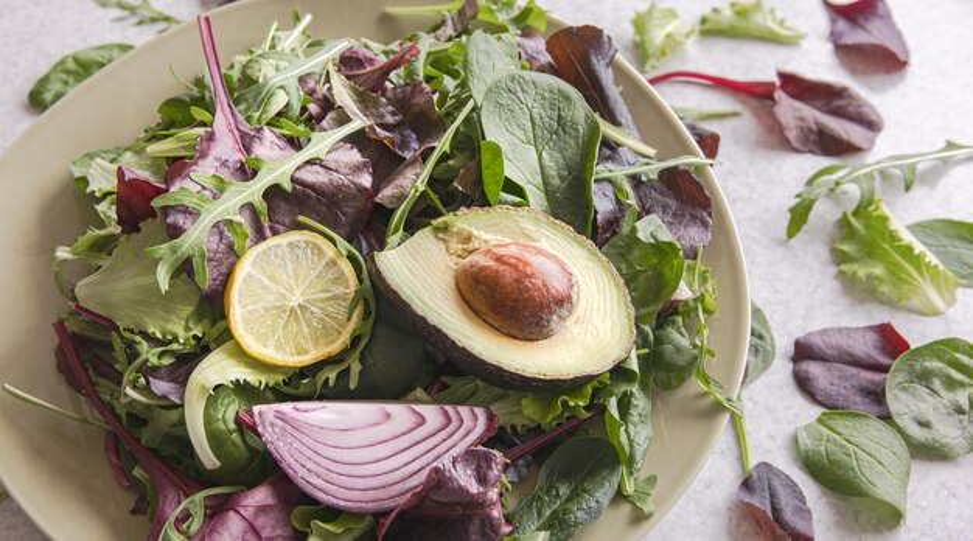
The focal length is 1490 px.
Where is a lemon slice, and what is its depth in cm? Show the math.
Pixel: (292, 300)
Endpoints: (254, 356), (330, 243)
Size in the image = sqrt((330 - 254)^2 + (356 - 243)^2) = 136 px
True size ≈ 5.0 cm
Depth = focal length * true size / size in the image = 1490 * 5.0 / 136 = 54.8 cm
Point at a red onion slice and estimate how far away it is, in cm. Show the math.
Pixel: (366, 445)
Endpoints: (272, 451), (496, 426)
Size in the image = sqrt((496 - 272)^2 + (451 - 426)^2) = 225 px
True size ≈ 8.0 cm
Depth = focal length * true size / size in the image = 1490 * 8.0 / 225 = 53.0 cm
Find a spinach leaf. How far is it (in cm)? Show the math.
Pixel: (546, 142)
Endpoints: (512, 72), (588, 233)
Size in the image = sqrt((588 - 512)^2 + (233 - 72)^2) = 178 px
True size ≈ 7.0 cm
Depth = focal length * true size / size in the image = 1490 * 7.0 / 178 = 58.6 cm
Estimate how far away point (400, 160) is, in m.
0.600
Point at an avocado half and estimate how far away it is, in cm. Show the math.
Pixel: (488, 344)
Endpoints: (373, 254), (631, 341)
Size in the image = sqrt((631 - 373)^2 + (341 - 254)^2) = 272 px
True size ≈ 9.9 cm
Depth = focal length * true size / size in the image = 1490 * 9.9 / 272 = 54.2 cm
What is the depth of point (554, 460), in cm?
55.2
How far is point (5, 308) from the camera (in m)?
0.587
